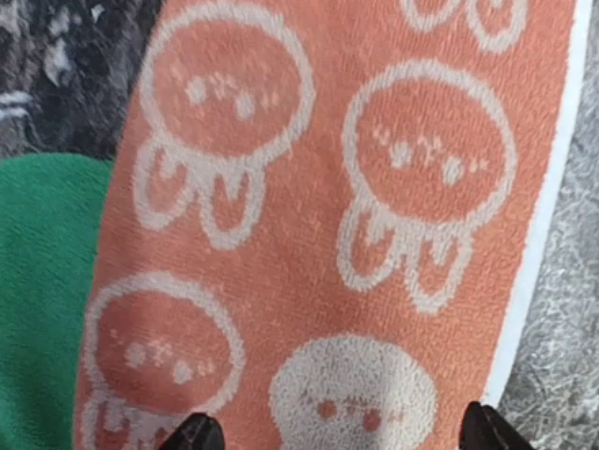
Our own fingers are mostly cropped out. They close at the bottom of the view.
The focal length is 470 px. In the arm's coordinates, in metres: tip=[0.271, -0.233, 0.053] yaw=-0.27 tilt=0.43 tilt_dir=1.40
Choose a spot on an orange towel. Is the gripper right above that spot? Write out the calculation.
Orange towel: at (333, 192)
Spot straight below the gripper: (347, 373)
Offset right in the image ≈ -0.003 m
Offset up in the image ≈ 0.052 m
Image right, in the arm's axes = (cos(yaw), sin(yaw)) = (cos(-0.27), sin(-0.27)) = (0.964, -0.267)
Image up, in the arm's axes = (-sin(yaw), cos(yaw)) = (0.267, 0.964)
Move = offset right × image right + offset up × image up = -0.003 × (0.964, -0.267) + 0.052 × (0.267, 0.964) = (0.011, 0.051) m
Target = tip + move = (0.271, -0.233) + (0.011, 0.051) = (0.282, -0.182) m
Length of the move = √(0.011² + 0.051²) = 0.052 m
Lined up (within 0.02 m)? 0.052 ≥ 0.02, so no
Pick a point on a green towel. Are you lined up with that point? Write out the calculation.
Green towel: at (12, 225)
Spot straight below the gripper: (347, 373)
Offset right in the image ≈ -0.111 m
Offset up in the image ≈ 0.043 m
Image right, in the arm's axes = (cos(yaw), sin(yaw)) = (cos(-0.27), sin(-0.27)) = (0.964, -0.267)
Image up, in the arm's axes = (-sin(yaw), cos(yaw)) = (0.267, 0.964)
Move = offset right × image right + offset up × image up = -0.111 × (0.964, -0.267) + 0.043 × (0.267, 0.964) = (-0.096, 0.071) m
Target = tip + move = (0.271, -0.233) + (-0.096, 0.071) = (0.175, -0.162) m
Length of the move = √((-0.096)² + 0.071²) = 0.119 m
Lined up (within 0.02 m)? 0.119 ≥ 0.02, so no
